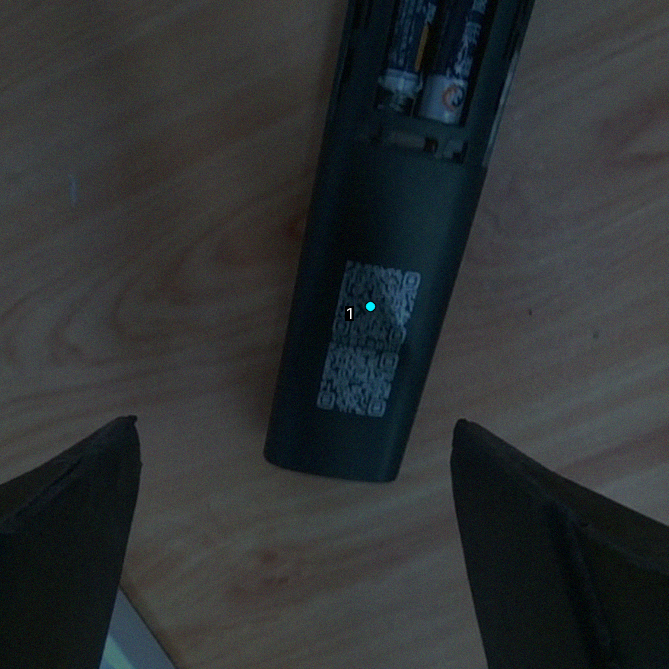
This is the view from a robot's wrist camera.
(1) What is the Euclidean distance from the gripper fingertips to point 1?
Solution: 3.5 centimetres
